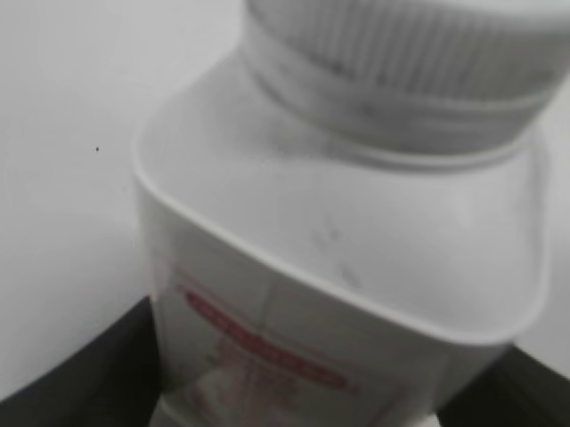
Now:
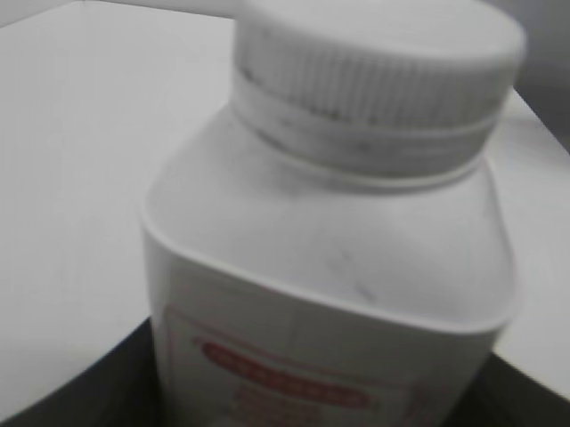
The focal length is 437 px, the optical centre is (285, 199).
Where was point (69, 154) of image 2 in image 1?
out of view
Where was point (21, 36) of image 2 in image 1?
out of view
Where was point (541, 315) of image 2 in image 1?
[562, 119]
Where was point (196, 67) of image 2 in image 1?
out of view
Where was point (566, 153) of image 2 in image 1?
out of view
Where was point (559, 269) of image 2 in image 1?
out of view
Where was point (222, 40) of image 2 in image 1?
out of view
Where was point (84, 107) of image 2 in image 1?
out of view
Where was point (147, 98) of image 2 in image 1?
out of view
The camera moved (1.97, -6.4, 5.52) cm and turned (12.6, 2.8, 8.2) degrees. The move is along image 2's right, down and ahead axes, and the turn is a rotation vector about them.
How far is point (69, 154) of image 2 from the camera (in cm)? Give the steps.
Same point in image 1: out of view, so can't triangulate
Estimated depth ≈ 29.7 cm
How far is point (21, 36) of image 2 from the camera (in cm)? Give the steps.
Same point in image 1: out of view, so can't triangulate
Estimated depth ≈ 47.6 cm
